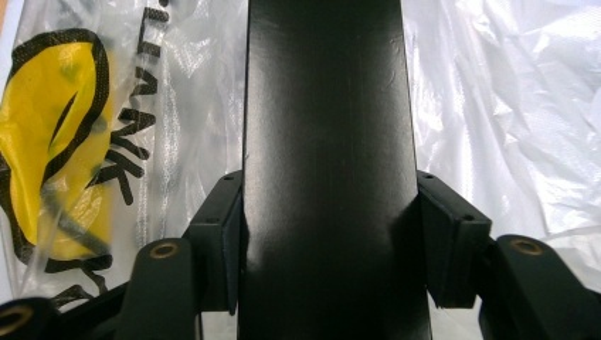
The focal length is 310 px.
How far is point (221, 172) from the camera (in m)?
0.170
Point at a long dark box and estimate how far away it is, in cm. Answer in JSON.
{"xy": [335, 281], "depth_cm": 7.3}
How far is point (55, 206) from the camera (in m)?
0.122
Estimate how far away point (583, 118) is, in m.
0.168
